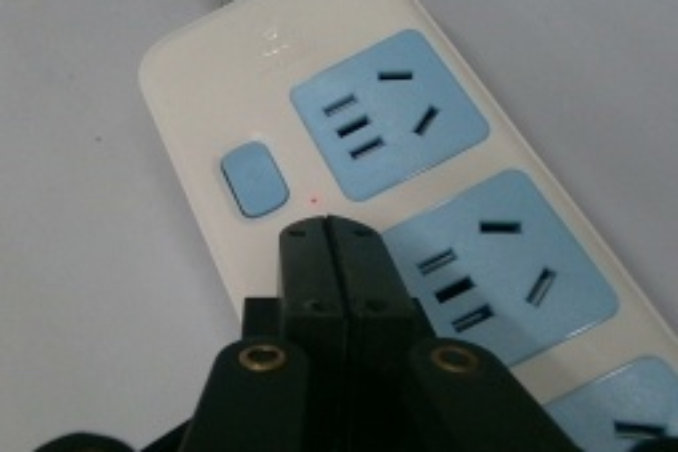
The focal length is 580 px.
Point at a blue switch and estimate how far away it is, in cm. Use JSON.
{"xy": [253, 182], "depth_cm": 12.8}
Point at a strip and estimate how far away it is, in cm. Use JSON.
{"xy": [235, 75], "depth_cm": 14.0}
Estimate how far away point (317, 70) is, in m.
0.136
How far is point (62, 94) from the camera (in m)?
0.182
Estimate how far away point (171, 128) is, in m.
0.138
